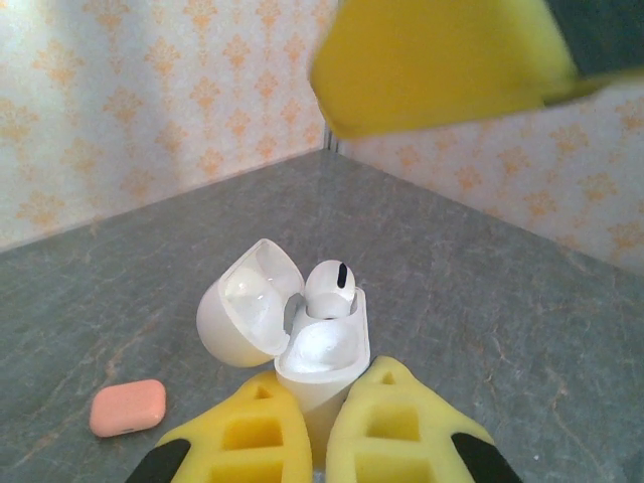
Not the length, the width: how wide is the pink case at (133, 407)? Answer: About 4.2 centimetres.
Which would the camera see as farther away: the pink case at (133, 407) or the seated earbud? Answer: The pink case.
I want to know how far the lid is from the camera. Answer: About 8.5 centimetres.
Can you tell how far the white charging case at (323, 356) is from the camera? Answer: About 8.9 centimetres.
